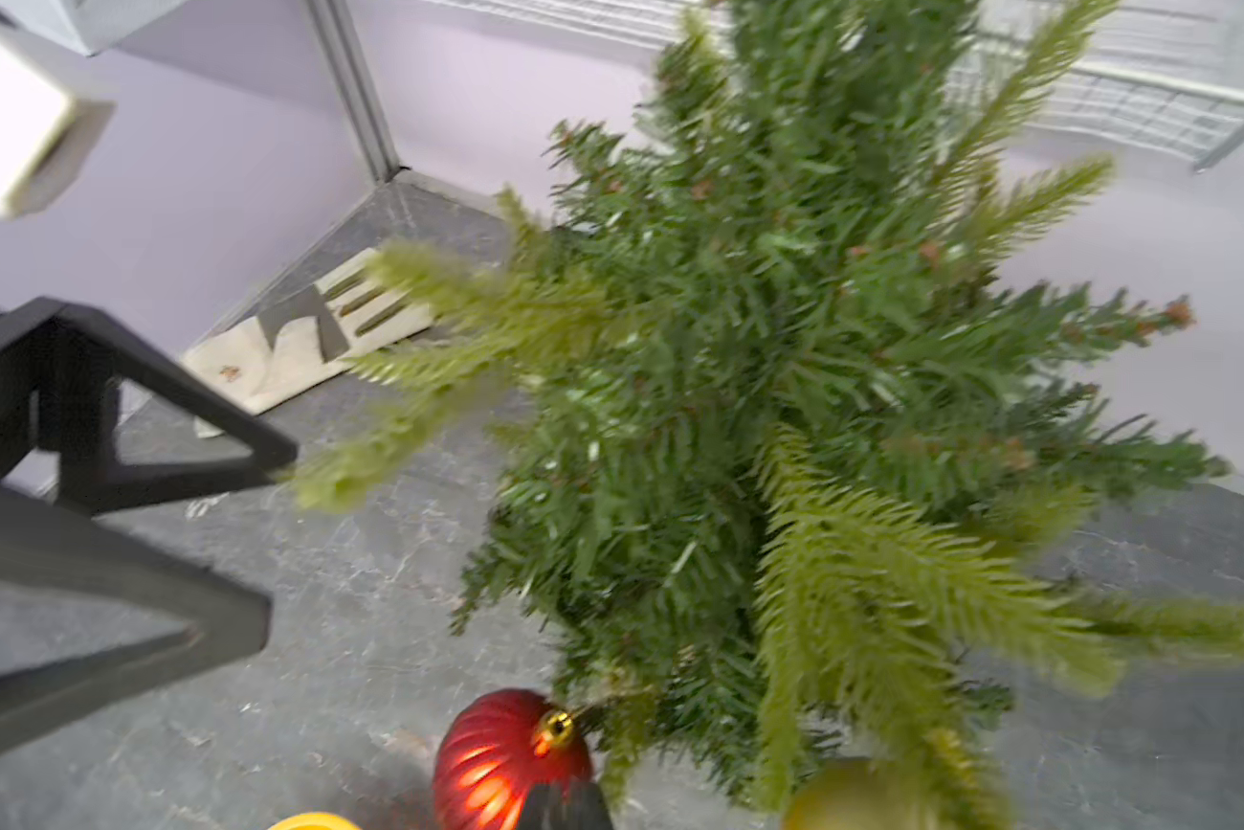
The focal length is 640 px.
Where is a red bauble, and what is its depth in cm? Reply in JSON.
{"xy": [515, 745], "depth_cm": 21.5}
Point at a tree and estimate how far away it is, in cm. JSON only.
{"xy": [814, 437], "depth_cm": 21.1}
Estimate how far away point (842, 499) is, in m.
0.192
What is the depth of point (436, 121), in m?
0.738
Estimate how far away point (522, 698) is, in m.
0.229
